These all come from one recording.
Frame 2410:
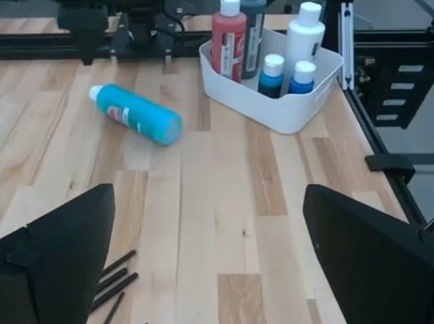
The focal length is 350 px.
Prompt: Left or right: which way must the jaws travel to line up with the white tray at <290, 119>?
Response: Right.

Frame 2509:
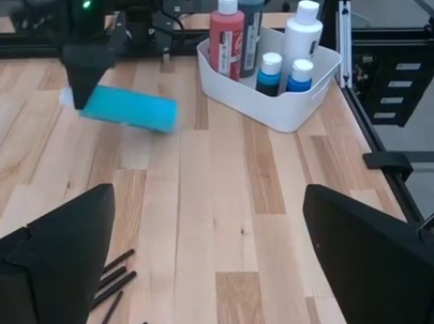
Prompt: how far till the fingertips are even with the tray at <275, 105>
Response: 38.7 centimetres.

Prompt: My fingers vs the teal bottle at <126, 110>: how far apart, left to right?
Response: Left: 8.9 centimetres.

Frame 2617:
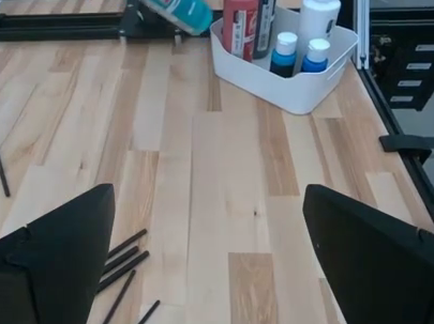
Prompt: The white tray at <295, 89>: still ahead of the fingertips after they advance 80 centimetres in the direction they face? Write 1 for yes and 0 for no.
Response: 0

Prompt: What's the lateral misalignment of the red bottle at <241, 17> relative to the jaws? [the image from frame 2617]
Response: Right: 6.9 centimetres.

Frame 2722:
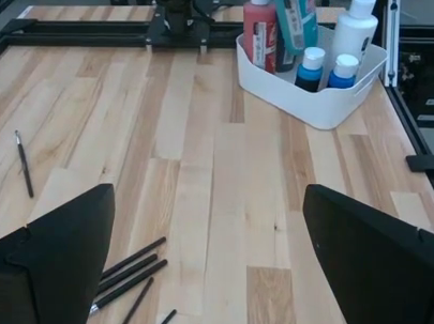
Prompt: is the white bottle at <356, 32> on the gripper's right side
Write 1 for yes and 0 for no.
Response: 1

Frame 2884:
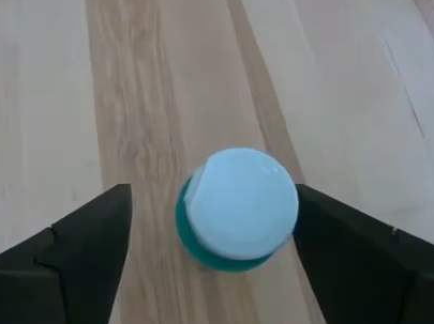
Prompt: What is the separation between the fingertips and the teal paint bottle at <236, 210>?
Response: 2.8 centimetres.

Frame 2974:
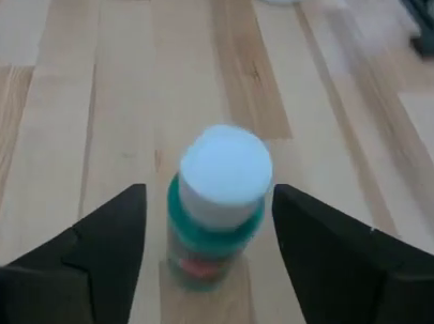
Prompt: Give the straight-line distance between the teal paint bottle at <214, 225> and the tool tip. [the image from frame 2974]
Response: 1.0 centimetres.

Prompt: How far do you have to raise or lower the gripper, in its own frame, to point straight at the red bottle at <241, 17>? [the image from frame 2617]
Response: Up: 5.2 centimetres.

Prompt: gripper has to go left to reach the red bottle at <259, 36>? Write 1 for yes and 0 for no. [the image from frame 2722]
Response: 0

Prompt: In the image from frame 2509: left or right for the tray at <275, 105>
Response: Right.

